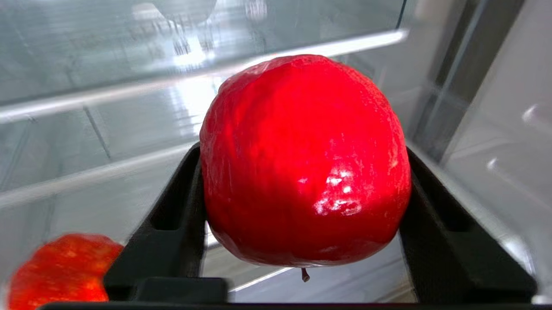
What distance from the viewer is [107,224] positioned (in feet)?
1.06
